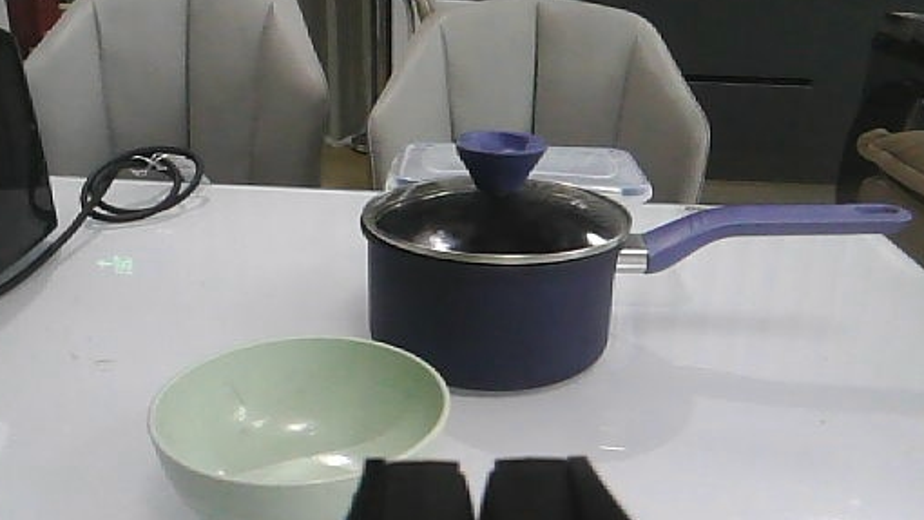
Q: How wide does the hand have to open to take the blue bowl (inches)? Just the number.
A: 1.8
Q: Where along the depth axis is the blue bowl, counting from the camera (inches)? Just the number.
A: 21.3
